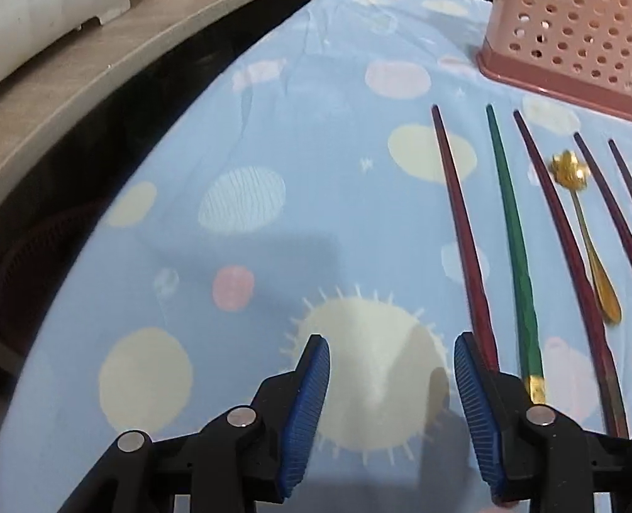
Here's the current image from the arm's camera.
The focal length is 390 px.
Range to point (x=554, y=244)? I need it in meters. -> 0.170
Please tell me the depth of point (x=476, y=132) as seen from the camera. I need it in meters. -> 0.225
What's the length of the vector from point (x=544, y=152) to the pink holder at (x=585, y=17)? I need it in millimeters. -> 127
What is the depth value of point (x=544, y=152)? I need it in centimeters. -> 21.2
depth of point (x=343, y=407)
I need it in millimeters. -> 134
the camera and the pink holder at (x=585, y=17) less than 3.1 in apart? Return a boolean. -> false
